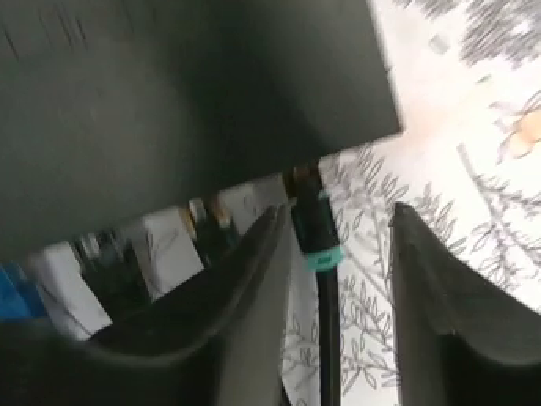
> Depth to point (472, 92), please.
a: 180 millimetres
b: 395 millimetres
a
> How far from the camera would you say point (5, 47) is?
a: 146 millimetres
b: 71 millimetres
c: 34 millimetres
d: 304 millimetres
a
> Report the depth value at point (214, 321).
a: 50 millimetres
b: 136 millimetres
c: 225 millimetres
d: 83 millimetres
d
> depth check: point (96, 90) vs point (378, 378), which is farther
a: point (378, 378)
b: point (96, 90)
a
> At what distance from the camera does point (378, 312) appear?
a: 619 millimetres
b: 114 millimetres
c: 200 millimetres
d: 352 millimetres
c
> how far point (472, 92) from point (5, 47)
a: 503 millimetres
b: 126 millimetres
c: 252 millimetres
b
